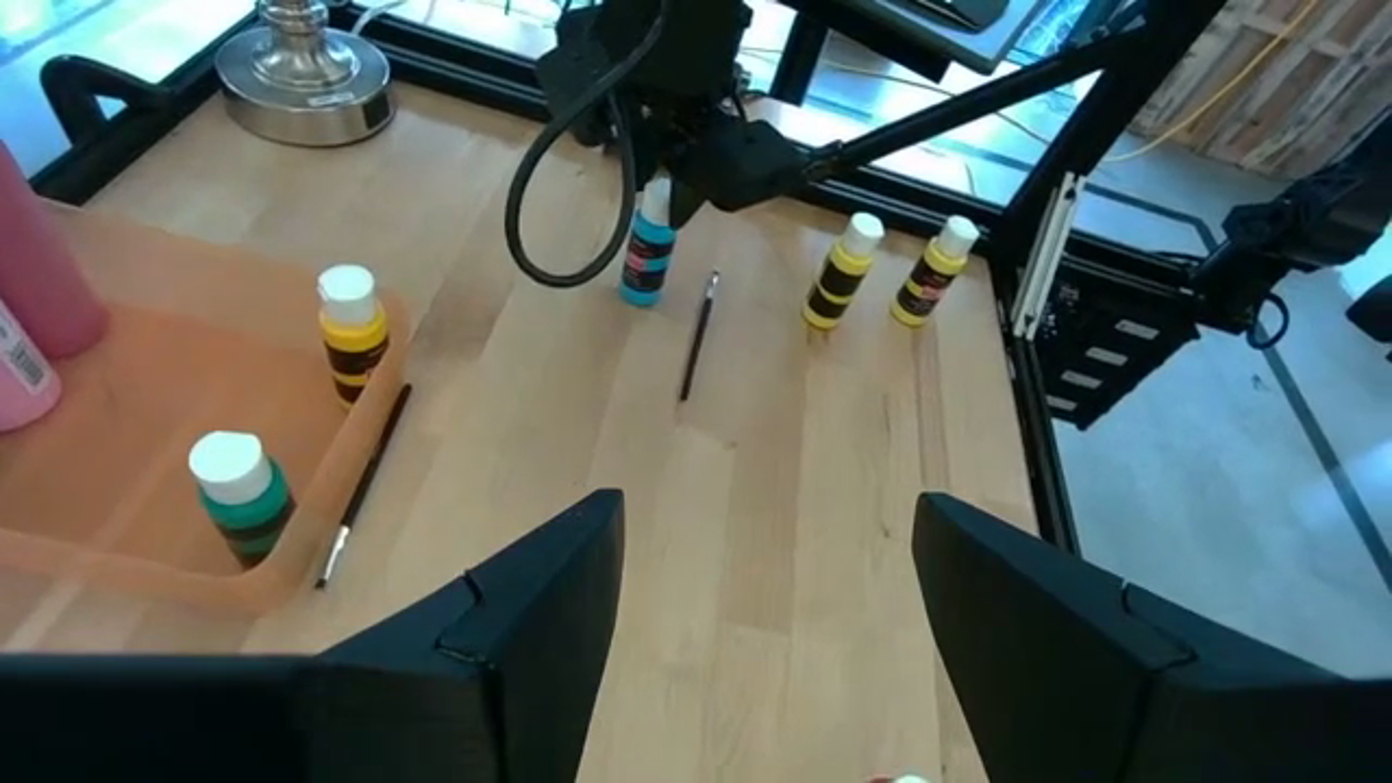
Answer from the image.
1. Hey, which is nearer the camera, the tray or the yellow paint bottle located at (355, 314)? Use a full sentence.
Of the tray and the yellow paint bottle located at (355, 314), the lower depth value goes to the yellow paint bottle.
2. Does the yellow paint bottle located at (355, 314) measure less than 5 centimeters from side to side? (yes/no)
Yes
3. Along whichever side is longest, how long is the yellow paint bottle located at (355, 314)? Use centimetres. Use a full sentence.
The estimated length of the yellow paint bottle located at (355, 314) is 6.6 centimeters.
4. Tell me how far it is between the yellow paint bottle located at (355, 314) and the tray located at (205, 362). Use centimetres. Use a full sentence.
Measured point to point, the yellow paint bottle located at (355, 314) and the tray located at (205, 362) are 13.8 centimeters apart.
